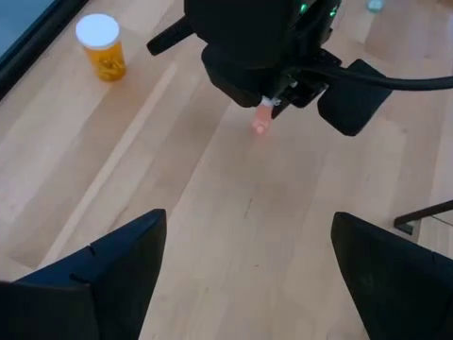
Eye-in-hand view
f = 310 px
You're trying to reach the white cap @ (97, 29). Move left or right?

Left.

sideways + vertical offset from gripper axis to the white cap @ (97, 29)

Move 147 millimetres to the left and 89 millimetres up.

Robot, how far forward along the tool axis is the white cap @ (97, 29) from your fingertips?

Estimated 267 millimetres.

